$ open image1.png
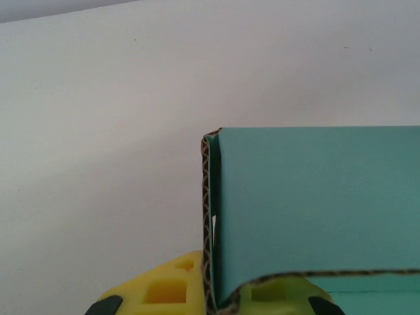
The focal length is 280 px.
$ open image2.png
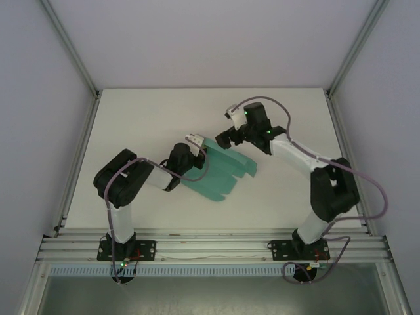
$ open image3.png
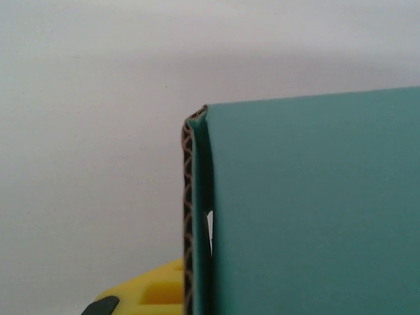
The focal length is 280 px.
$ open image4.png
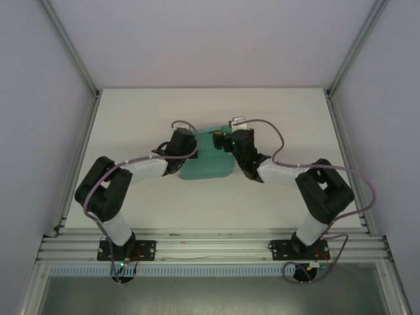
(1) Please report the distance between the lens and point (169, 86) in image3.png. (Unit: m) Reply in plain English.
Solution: Point (169, 86) in image3.png sits about 0.191 metres away.
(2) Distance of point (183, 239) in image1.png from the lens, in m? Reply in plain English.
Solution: That's 0.155 metres.
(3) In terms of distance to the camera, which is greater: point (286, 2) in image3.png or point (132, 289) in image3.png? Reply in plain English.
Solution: point (286, 2) in image3.png
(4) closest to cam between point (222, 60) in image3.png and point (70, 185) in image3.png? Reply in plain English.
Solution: Point (70, 185) in image3.png is closest.
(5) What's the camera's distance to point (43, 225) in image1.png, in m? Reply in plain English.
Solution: Its depth is about 0.157 metres.
